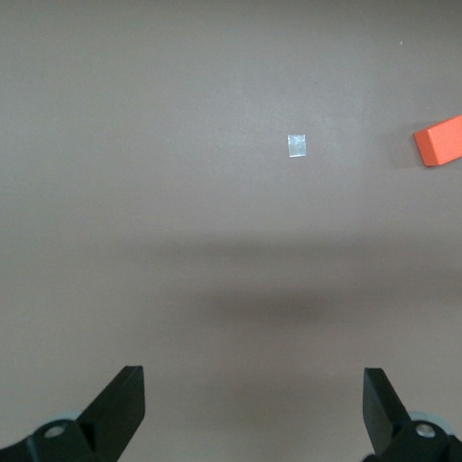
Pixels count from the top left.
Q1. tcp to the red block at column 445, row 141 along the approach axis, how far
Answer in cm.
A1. 31.6 cm

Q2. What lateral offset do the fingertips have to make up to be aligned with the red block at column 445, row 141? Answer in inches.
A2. Right 8.6 in

